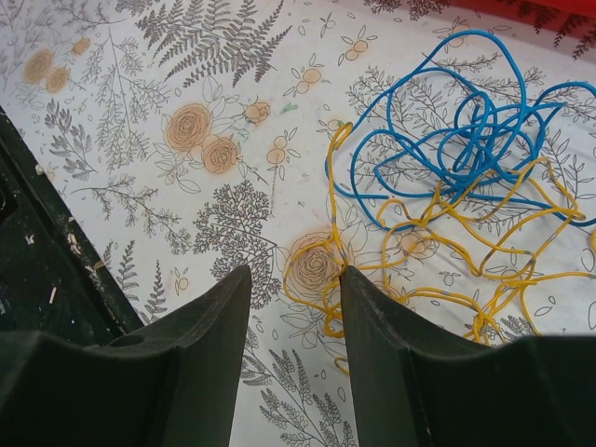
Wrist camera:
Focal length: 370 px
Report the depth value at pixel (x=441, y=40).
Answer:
It's roughly 22.1 cm from the lens.
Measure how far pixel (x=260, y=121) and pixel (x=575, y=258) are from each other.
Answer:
approx 19.6 cm
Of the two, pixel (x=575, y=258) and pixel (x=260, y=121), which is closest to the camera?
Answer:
Pixel (x=575, y=258) sits closer.
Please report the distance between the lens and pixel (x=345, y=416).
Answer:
The camera is 18.4 cm from pixel (x=345, y=416).
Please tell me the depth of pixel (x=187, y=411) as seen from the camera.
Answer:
It's 6.7 cm away.
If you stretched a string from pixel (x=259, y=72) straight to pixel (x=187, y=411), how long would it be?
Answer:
Straight line: 24.3 cm.
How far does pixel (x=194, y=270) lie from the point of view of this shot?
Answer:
It's roughly 23.6 cm from the lens.
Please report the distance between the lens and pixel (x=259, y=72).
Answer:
The depth is 26.2 cm.
